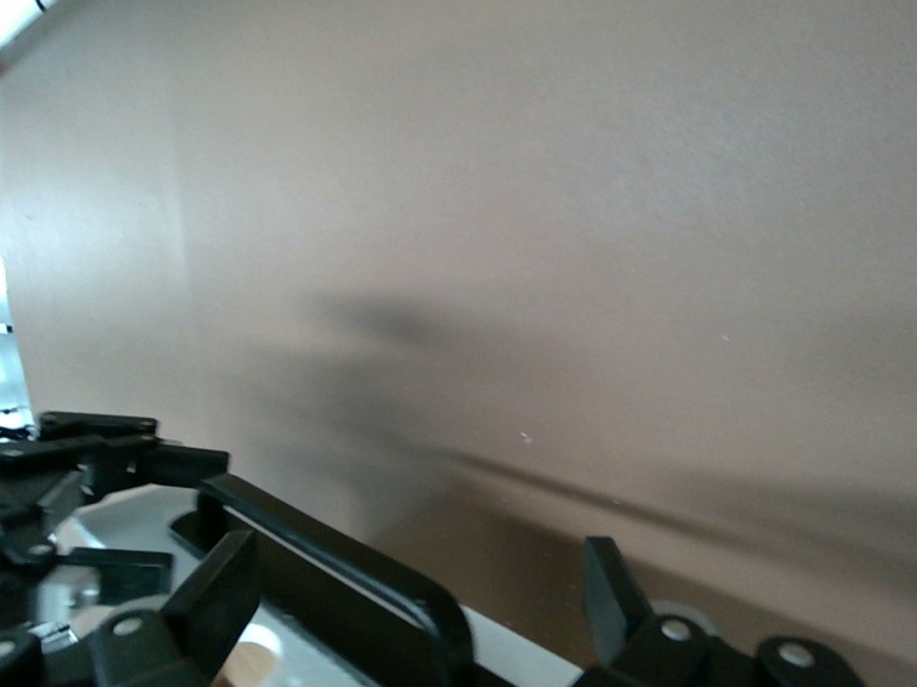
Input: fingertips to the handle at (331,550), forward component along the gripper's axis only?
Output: 3.8 cm
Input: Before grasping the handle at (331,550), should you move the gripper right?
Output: no
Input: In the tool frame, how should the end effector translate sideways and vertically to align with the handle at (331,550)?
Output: 3.7 cm left, then 2.0 cm down
